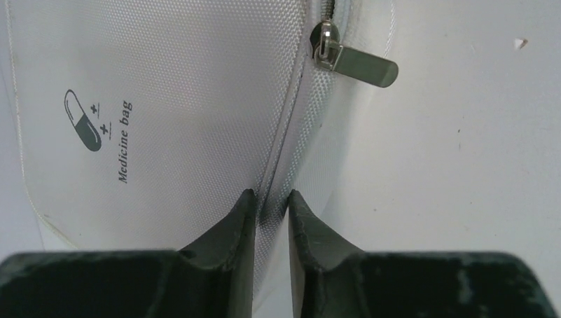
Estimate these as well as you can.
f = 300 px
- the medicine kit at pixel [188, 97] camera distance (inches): 6.0
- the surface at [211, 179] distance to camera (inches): 6.2
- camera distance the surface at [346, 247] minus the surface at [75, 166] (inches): -4.9
